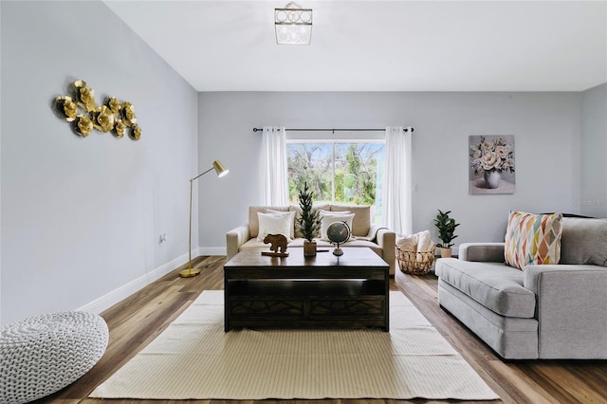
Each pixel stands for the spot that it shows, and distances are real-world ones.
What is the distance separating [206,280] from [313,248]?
1.78 meters

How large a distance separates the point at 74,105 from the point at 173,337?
1.89 meters

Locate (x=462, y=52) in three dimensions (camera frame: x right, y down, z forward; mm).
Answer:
(1884, -1771, 3666)

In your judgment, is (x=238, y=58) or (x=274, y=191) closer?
(x=238, y=58)

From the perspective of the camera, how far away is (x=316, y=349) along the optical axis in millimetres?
2006

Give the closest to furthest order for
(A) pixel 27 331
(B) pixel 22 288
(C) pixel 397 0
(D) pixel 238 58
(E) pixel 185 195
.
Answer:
(A) pixel 27 331
(B) pixel 22 288
(C) pixel 397 0
(D) pixel 238 58
(E) pixel 185 195

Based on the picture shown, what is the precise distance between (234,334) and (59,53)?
2.43 m

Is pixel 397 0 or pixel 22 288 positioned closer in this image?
pixel 22 288

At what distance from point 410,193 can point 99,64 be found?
4.32 metres

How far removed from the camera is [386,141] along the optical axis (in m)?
5.00

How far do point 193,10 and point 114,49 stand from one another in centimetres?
84

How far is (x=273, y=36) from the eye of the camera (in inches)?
130

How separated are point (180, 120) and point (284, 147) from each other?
1592 millimetres

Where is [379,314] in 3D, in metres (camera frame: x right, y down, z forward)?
(0.56, 0.83, 2.27)

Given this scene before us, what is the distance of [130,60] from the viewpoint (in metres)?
3.19

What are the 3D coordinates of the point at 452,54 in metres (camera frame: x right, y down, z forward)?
(1.79, -1.77, 3.71)

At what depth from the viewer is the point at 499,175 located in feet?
16.5

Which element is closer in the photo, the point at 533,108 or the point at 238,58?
the point at 238,58

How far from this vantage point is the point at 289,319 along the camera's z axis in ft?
7.48

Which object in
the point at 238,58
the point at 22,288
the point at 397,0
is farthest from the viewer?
the point at 238,58

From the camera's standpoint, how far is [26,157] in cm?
201

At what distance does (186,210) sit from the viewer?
4.67 m

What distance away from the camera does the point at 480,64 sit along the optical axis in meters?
4.00
